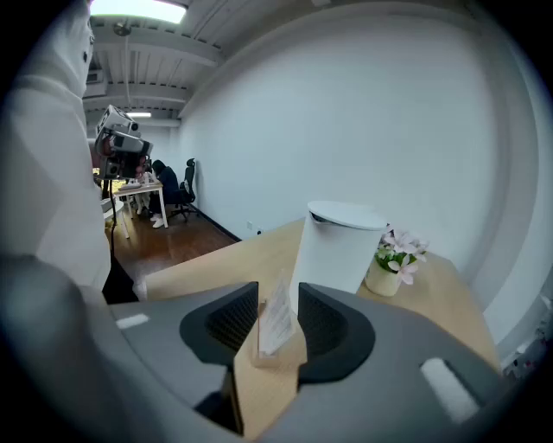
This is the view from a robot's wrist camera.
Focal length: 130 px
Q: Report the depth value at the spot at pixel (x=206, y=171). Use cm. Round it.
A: Close to 207 cm.
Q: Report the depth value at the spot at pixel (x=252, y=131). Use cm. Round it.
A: Close to 118 cm.
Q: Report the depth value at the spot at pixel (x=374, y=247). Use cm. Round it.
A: Close to 16 cm.
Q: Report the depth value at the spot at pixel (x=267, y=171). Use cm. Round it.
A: Close to 116 cm.
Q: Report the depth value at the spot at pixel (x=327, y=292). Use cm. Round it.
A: Close to 8 cm.
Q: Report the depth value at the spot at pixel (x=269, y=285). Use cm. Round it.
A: Close to 31 cm.
